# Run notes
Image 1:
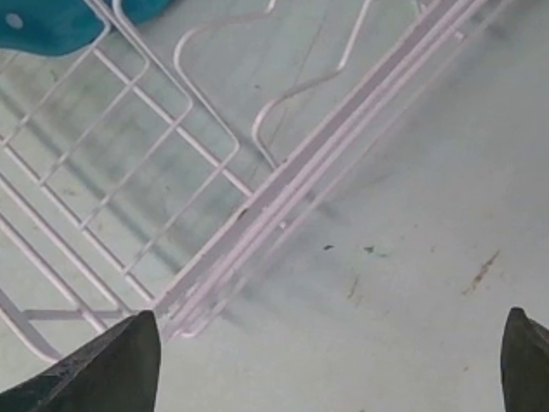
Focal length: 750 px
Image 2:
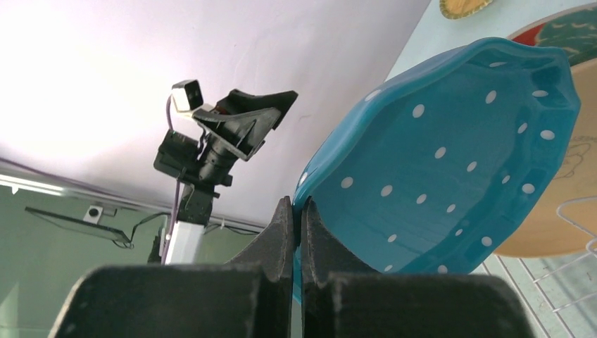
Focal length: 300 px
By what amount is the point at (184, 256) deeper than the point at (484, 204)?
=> roughly 36.4cm
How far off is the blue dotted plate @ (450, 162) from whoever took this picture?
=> roughly 18.7cm
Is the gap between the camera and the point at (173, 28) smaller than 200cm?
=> yes
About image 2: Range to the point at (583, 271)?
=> roughly 29.6cm
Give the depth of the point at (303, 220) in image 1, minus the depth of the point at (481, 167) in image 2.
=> 13.6cm
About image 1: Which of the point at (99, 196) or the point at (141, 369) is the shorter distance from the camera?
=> the point at (141, 369)
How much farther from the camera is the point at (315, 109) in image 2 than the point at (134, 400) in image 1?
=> 69.9cm
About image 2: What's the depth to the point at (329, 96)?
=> roughly 81.6cm
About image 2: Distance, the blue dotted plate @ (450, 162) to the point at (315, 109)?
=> roughly 66.5cm
